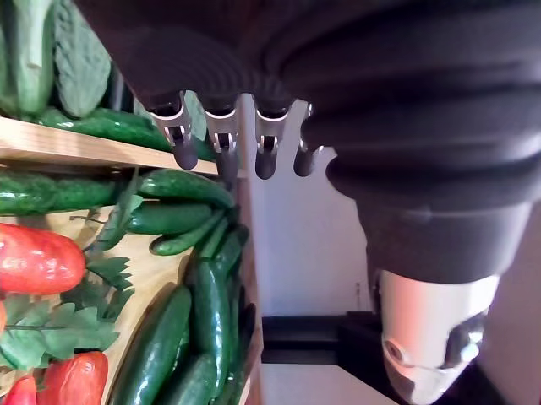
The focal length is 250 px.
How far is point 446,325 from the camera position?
0.072 meters

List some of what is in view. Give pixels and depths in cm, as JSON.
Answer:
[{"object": "carrot", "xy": [37, 257], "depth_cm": 14.1}]

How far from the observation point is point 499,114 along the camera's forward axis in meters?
0.040

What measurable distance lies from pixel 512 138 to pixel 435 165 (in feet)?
0.039

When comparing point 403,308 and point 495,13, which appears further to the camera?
point 403,308

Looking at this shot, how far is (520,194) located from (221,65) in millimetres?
71

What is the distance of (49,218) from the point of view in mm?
181

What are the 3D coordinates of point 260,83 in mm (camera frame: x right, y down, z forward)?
(-4, -36, 72)

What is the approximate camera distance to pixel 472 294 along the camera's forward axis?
0.062 meters

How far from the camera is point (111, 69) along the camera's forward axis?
214 millimetres

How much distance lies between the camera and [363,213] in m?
0.066

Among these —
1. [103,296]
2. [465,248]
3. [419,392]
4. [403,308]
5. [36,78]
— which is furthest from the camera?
[103,296]

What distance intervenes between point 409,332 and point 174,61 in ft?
0.358

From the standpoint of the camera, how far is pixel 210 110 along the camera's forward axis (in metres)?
0.126

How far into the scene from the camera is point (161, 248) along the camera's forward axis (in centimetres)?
29.8

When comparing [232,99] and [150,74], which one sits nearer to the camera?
[150,74]

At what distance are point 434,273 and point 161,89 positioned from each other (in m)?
0.093

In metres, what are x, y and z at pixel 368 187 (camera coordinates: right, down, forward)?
(0.022, -0.005, 0.060)
